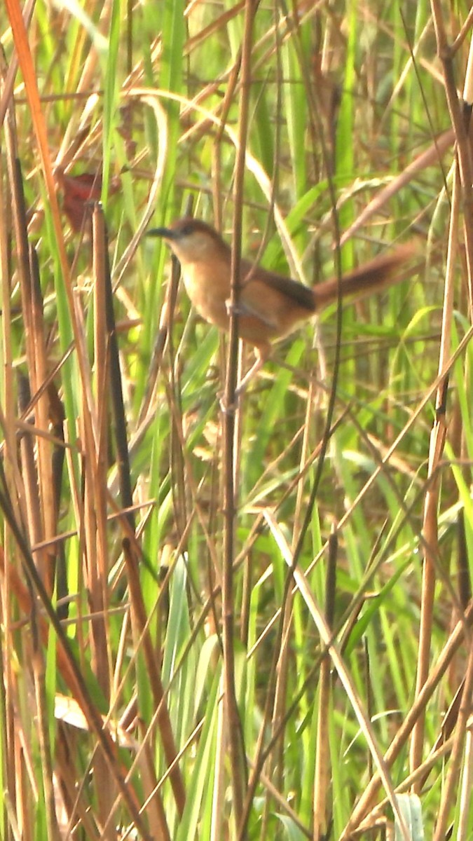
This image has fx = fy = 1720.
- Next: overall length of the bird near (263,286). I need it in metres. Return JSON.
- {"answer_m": 0.21}
